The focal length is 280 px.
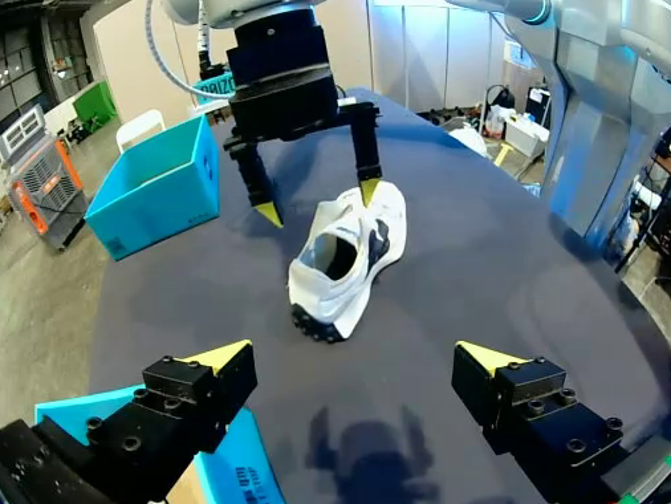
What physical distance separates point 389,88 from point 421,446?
100.68 inches

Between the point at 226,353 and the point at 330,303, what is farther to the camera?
the point at 330,303

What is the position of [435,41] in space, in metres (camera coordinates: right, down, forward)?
(0.876, -1.907, 1.896)

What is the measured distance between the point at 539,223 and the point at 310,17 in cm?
51.8

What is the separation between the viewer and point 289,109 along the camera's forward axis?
0.139 m

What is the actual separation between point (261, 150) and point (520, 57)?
294.9 centimetres

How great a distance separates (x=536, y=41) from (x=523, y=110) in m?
2.475

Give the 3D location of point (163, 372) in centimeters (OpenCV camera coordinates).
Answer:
(-5.2, 3.6, 6.7)

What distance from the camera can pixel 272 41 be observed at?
0.146 meters

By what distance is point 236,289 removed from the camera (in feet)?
1.422

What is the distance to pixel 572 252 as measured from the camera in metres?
0.379

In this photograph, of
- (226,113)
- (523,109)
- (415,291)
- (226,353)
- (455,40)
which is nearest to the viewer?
(226,353)

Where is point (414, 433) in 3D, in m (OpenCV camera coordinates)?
(0.085, 0.206, 0.261)

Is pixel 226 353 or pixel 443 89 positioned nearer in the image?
pixel 226 353

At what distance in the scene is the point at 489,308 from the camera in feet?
1.145

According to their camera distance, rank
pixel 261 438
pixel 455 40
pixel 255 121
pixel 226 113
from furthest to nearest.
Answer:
pixel 455 40, pixel 226 113, pixel 261 438, pixel 255 121

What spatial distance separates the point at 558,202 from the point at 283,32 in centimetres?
90.5

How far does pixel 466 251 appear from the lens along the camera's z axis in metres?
0.422

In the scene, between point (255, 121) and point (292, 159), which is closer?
point (255, 121)

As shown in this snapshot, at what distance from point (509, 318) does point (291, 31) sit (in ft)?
1.354

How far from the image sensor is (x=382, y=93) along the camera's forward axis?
2171mm

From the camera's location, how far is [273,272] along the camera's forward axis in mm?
447

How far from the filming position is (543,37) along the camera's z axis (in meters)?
0.403
